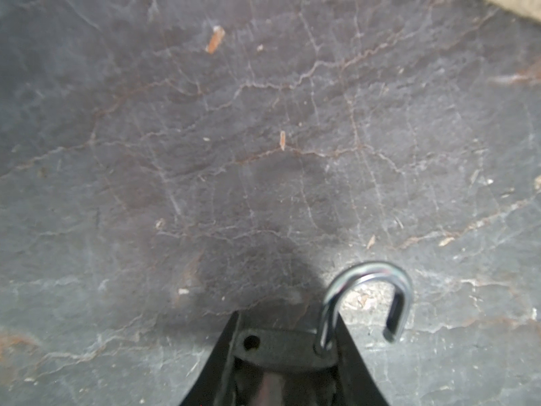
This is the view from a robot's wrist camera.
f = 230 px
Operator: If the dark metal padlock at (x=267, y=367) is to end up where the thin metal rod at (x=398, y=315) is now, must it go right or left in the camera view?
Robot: right
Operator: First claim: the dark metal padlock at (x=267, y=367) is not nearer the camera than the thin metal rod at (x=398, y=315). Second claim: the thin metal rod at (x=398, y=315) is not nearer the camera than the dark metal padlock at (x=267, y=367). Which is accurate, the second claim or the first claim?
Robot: the second claim
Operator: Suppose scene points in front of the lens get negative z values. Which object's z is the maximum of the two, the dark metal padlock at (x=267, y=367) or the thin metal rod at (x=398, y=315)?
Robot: the dark metal padlock
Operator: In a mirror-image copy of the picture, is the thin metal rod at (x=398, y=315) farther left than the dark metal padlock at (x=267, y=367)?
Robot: yes
